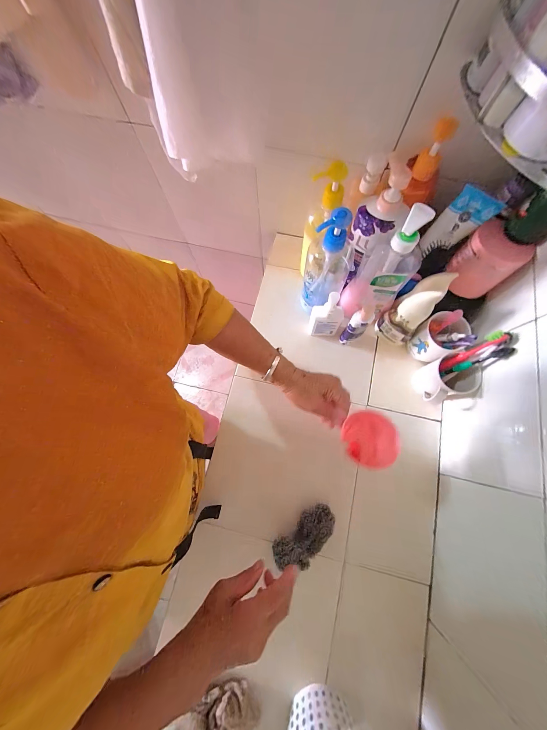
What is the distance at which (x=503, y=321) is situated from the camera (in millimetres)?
417

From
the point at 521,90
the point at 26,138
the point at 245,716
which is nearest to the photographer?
the point at 521,90

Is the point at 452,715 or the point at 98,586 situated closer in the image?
the point at 98,586

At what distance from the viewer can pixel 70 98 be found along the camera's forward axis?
1.483 ft

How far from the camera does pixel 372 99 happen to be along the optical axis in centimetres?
34.8

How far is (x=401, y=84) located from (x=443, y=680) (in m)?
0.86

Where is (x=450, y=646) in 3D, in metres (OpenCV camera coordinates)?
(0.283, 0.448, 0.402)

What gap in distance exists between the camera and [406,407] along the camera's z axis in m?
0.56

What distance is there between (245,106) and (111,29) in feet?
0.63

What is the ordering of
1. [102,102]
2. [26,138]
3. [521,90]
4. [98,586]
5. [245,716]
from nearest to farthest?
[98,586], [521,90], [245,716], [102,102], [26,138]

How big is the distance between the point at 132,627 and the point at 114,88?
0.75m

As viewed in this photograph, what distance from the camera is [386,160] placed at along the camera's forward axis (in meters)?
0.41

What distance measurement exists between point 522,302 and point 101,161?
2.812ft

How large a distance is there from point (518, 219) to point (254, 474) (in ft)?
2.03

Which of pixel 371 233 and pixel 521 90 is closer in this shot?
pixel 521 90

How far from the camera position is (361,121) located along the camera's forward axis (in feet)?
1.25

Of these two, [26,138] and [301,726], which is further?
[26,138]

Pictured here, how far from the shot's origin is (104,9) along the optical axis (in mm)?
253

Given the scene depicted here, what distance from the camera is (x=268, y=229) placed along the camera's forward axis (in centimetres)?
67.6

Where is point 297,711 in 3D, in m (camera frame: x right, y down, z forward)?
(0.037, 0.544, 0.396)

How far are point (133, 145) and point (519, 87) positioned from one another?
62.5cm

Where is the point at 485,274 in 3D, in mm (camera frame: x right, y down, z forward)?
(348, -149, 415)

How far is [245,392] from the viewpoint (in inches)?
22.48
